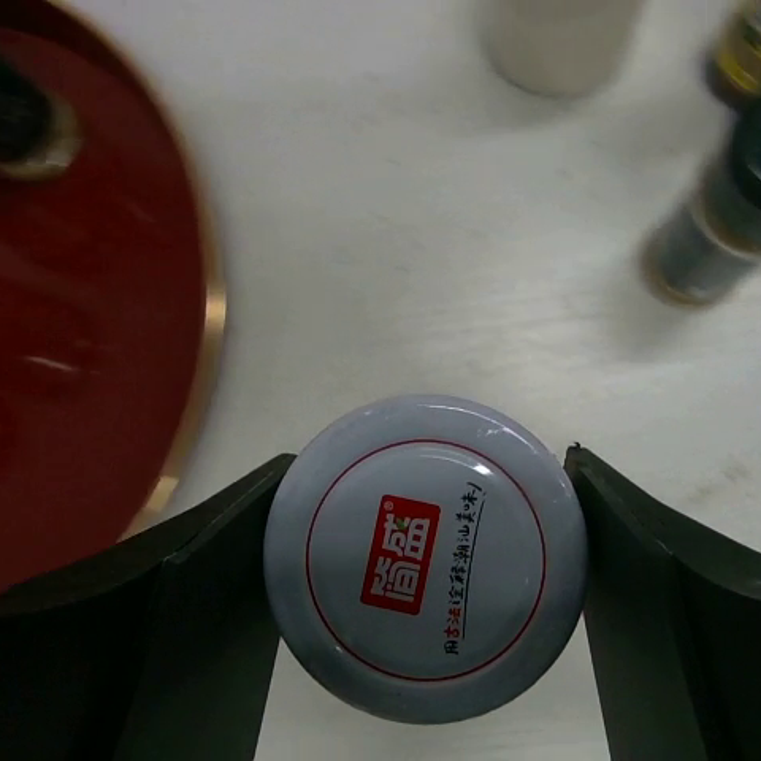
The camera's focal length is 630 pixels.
1. For a 2.5cm opening, is the white-lidded jar narrow enough? Answer yes or no.
No.
2. Estimate the camera's range to the white-lidded jar. Give it in cm.
About 10.0cm.
